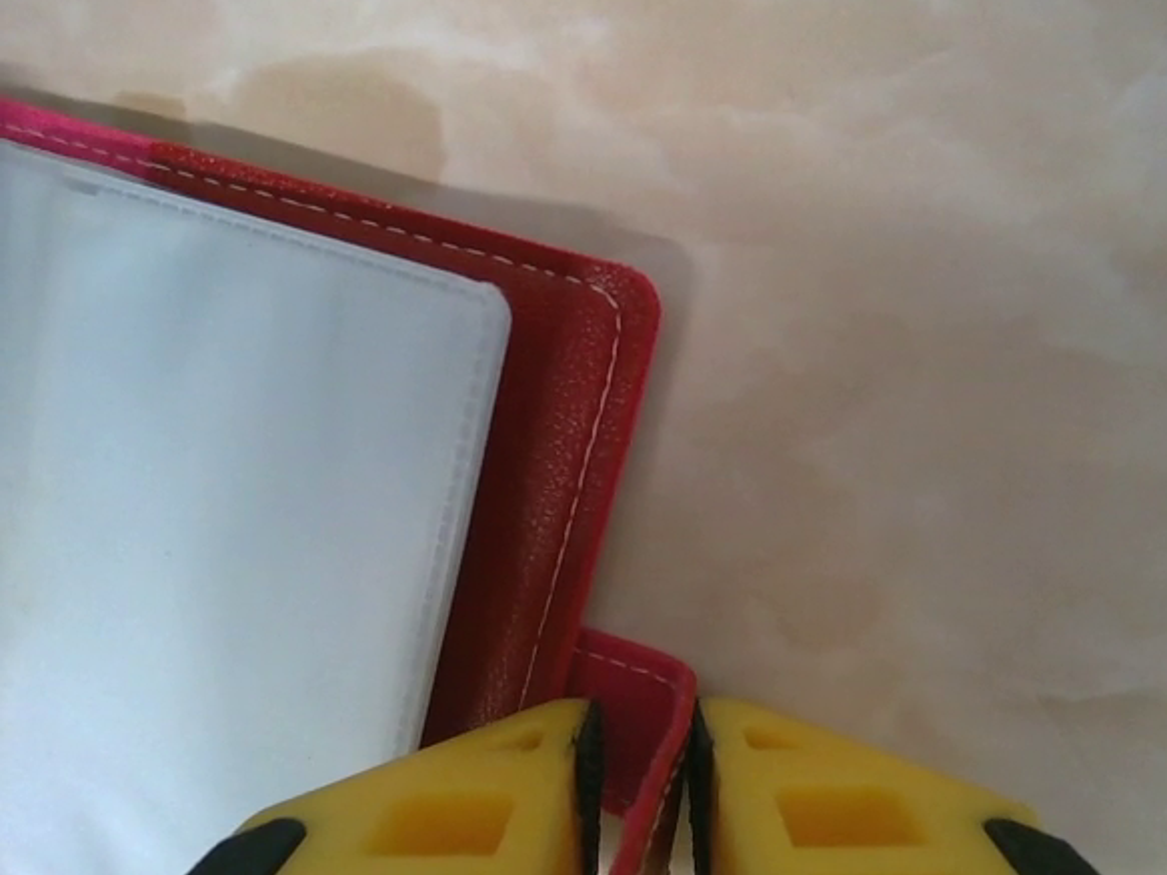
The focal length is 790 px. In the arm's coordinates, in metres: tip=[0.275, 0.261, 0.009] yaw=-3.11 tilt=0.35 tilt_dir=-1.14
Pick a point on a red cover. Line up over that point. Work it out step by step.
Red cover: at (585, 315)
Where the gripper would land: (646, 736)
Gap right in the picture ≈ -0.005 m
Gap up in the picture ≈ 0.049 m
Picture right, in the arm's axes = (cos(yaw), sin(yaw)) = (cos(-3.11), sin(-3.11)) = (-1.000, -0.032)
Picture up, in the arm's axes = (-sin(yaw), cos(yaw)) = (0.032, -1.000)
Move = gap right × picture right + gap up × picture up = -0.005 × (-1.000, -0.032) + 0.049 × (0.032, -1.000) = (0.007, -0.049) m
Target = tip + move = (0.275, 0.261) + (0.007, -0.049) = (0.282, 0.212) m
Distance to move = √(0.007² + (-0.049)²) = 0.049 m
Lined up before moving (within 0.02 m)? 0.049 ≥ 0.02, so no
